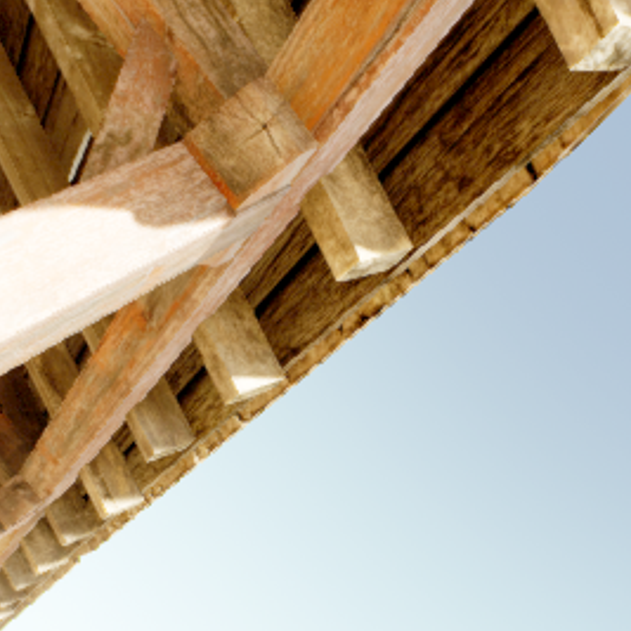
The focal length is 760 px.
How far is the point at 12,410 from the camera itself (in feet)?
13.3

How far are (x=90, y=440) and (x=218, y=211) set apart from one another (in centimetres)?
163

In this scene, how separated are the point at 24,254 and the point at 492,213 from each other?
3.18ft

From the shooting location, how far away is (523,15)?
1559 mm

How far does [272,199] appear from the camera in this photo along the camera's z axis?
1.70 metres

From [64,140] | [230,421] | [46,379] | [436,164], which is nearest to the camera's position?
[436,164]

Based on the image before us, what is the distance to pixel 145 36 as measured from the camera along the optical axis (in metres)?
1.75

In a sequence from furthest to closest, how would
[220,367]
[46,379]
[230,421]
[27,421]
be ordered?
1. [27,421]
2. [46,379]
3. [230,421]
4. [220,367]

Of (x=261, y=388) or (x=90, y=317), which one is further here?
(x=261, y=388)

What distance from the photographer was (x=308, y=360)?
7.74 feet

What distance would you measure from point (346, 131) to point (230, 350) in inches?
35.6

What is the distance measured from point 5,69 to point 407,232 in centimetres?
211

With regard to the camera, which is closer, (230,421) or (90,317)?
(90,317)

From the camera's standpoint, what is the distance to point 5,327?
1.25m

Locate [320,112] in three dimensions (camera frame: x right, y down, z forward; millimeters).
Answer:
(17, -371, 1580)

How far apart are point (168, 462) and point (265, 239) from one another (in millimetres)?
1481

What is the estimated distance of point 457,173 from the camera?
68.6 inches

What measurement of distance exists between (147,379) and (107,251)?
3.99ft

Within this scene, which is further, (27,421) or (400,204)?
(27,421)

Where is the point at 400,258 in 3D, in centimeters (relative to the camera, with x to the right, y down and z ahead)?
(21, -12, 191)

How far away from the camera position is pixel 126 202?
4.86ft

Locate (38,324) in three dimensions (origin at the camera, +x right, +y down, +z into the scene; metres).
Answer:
(-0.45, 0.03, 1.30)

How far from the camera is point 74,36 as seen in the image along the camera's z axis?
8.54 ft
